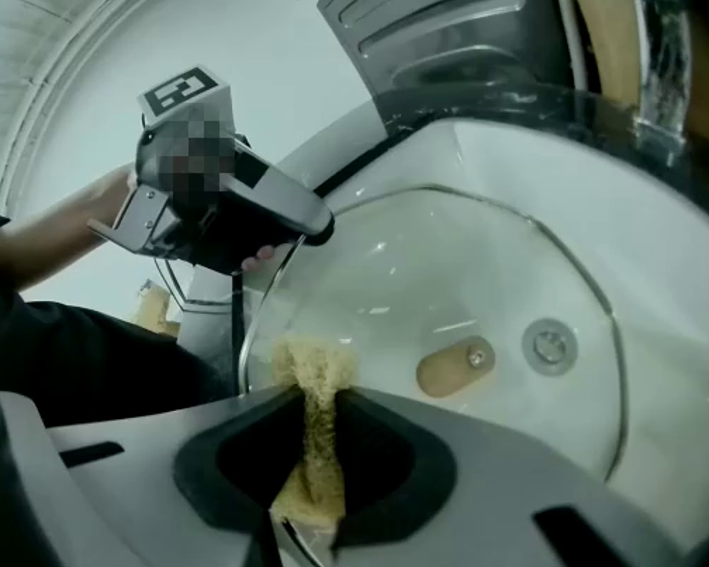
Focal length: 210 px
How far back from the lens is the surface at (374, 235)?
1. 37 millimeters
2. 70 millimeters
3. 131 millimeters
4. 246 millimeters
4. 246 millimeters
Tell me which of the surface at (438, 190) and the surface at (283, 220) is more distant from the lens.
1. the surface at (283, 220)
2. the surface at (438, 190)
2. the surface at (438, 190)
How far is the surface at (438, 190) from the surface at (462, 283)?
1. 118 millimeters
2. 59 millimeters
1. 118 millimeters
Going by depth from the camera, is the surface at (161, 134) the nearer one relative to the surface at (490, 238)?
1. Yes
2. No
1. Yes
